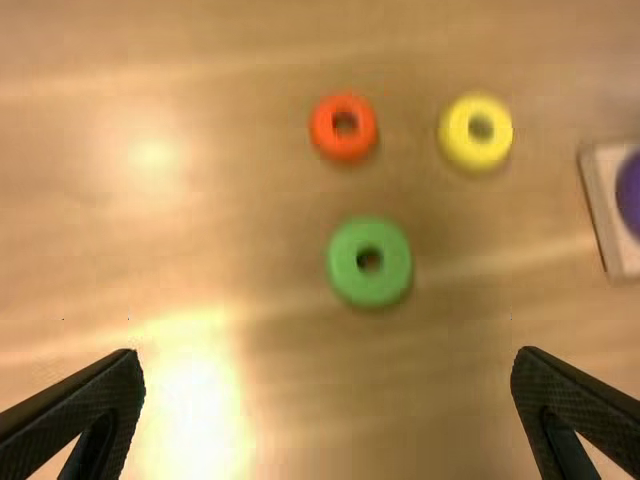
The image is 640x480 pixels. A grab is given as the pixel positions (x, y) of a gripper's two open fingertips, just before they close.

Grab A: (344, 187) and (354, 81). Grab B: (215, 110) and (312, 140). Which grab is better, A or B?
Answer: A

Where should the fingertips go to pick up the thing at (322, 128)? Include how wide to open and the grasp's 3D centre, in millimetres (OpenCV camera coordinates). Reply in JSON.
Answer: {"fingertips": [[293, 116], [387, 150]], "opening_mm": 65, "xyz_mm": [12, -68, 254]}

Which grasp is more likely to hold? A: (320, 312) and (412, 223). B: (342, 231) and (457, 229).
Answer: A

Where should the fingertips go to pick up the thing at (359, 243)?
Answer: [[340, 210], [389, 316]]

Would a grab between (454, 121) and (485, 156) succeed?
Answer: No

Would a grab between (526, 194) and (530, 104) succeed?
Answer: No

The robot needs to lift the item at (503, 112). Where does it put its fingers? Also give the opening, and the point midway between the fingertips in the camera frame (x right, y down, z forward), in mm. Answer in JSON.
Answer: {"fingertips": [[435, 101], [504, 176]], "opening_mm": 69, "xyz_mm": [99, -67, 263]}

